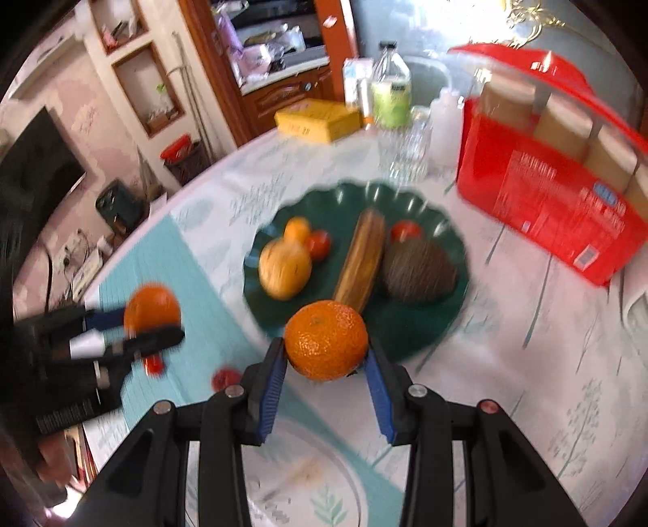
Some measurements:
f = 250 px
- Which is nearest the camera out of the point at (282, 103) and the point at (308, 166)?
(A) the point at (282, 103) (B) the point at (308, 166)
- (B)
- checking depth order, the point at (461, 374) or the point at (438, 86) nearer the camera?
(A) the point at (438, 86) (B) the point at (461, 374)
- (B)
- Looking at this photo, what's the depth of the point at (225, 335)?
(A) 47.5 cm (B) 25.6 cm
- (B)
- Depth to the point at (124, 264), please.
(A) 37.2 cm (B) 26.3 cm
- (A)
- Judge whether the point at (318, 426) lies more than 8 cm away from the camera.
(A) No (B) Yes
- (B)
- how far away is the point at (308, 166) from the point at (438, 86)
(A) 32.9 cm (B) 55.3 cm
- (A)
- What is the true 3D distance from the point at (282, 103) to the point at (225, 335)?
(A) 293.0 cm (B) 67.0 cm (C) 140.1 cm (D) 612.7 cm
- (C)
